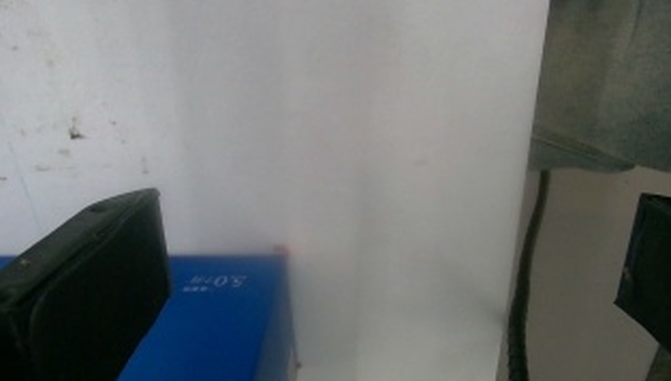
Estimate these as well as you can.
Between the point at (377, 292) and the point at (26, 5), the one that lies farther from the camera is the point at (377, 292).
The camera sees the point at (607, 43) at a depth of 32.7 cm.
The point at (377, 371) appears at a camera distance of 32.9 cm.
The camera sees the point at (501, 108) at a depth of 25.0 cm.
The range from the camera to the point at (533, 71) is 24.1 cm.
